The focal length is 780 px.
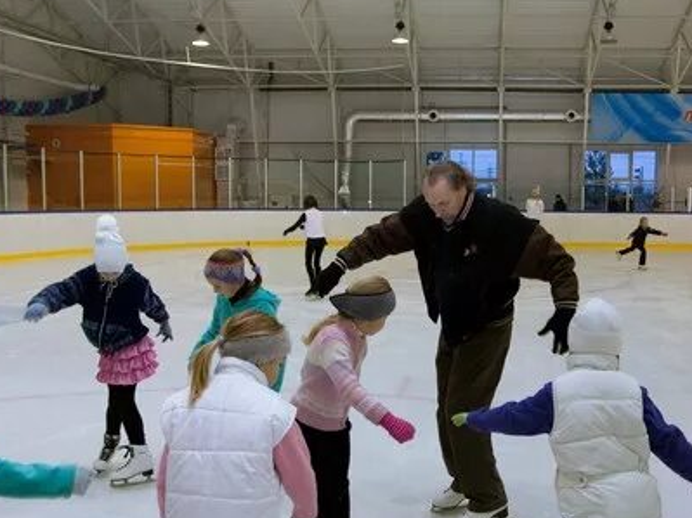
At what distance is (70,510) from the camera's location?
327 centimetres

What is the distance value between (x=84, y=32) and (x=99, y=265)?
63.2 ft

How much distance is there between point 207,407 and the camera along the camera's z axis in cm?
161

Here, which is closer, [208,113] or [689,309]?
[689,309]

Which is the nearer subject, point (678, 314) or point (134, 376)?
point (134, 376)

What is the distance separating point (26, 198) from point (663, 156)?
15397 millimetres

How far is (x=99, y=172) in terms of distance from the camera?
1761 cm

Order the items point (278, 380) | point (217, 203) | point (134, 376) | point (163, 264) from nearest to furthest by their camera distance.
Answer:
1. point (278, 380)
2. point (134, 376)
3. point (163, 264)
4. point (217, 203)

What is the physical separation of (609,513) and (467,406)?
1.13m

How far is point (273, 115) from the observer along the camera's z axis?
23.0m

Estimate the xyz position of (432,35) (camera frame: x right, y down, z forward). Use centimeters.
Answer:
(218, -554, 1911)

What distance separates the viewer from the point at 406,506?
3.20m

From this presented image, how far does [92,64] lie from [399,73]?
27.6 ft

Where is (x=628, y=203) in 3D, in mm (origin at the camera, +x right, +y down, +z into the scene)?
(6818, -1337, 18034)

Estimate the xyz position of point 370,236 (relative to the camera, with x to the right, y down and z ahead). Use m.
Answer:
(0.10, -0.09, 3.07)

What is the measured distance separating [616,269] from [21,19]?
14463 millimetres

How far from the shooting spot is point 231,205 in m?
18.3

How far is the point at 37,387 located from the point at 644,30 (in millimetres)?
16930

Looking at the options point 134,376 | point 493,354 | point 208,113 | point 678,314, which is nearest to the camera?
point 493,354

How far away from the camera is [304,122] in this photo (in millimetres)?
22682

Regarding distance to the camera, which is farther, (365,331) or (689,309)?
(689,309)

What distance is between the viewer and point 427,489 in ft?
11.1

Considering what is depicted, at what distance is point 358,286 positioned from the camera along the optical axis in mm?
2317
